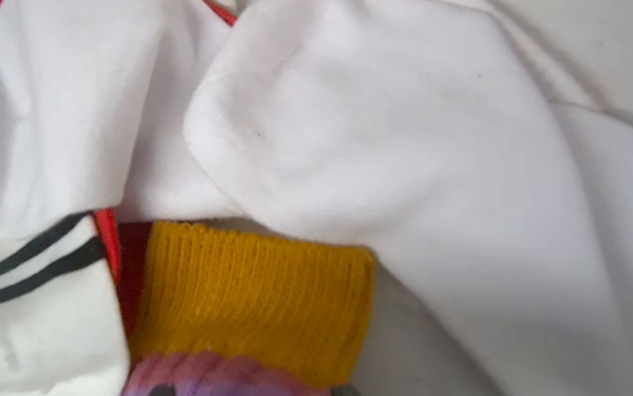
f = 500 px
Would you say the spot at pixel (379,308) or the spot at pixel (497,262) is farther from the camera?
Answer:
spot at pixel (379,308)
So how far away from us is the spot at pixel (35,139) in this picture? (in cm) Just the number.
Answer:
13.7
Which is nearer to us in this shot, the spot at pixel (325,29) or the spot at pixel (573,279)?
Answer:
spot at pixel (573,279)
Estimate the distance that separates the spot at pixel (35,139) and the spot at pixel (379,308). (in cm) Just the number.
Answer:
10.9
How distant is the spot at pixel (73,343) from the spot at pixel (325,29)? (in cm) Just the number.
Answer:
11.1
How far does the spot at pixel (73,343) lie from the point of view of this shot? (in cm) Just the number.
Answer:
13.2
